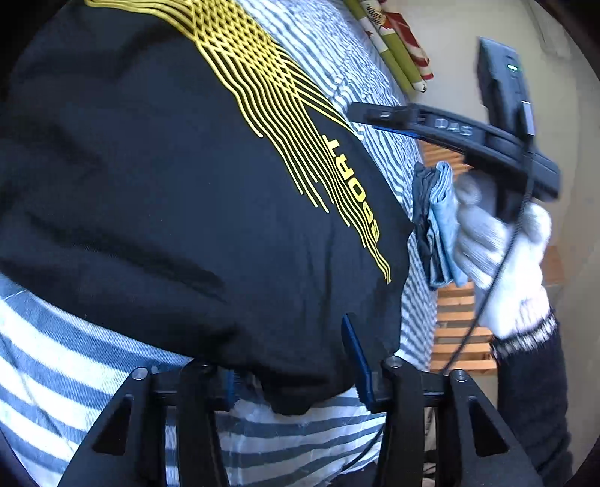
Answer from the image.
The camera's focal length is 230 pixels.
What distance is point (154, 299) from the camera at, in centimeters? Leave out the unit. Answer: 7.6
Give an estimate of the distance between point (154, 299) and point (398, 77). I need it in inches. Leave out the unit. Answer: 58.7
